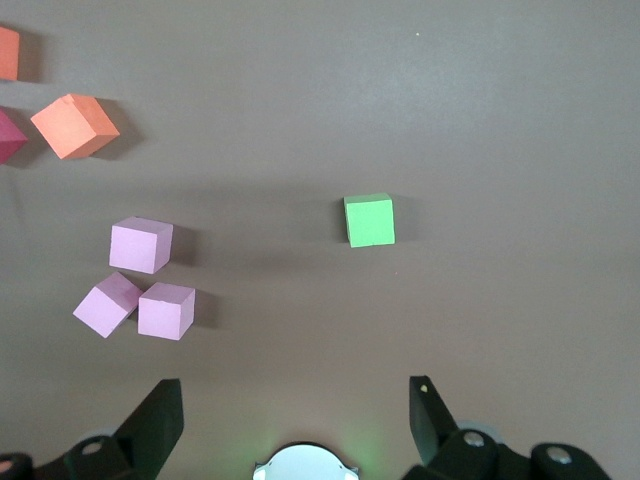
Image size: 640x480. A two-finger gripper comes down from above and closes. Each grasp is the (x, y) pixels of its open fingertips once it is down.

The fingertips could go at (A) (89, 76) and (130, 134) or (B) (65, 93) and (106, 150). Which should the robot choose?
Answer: B

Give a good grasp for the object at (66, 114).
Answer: [[87, 92], [88, 161]]

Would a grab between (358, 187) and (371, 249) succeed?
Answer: Yes

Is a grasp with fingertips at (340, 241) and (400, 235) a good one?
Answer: Yes

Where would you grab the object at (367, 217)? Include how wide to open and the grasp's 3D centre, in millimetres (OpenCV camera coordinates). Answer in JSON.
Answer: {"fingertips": [[340, 221], [398, 215]], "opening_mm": 80, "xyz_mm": [64, -32, 535]}

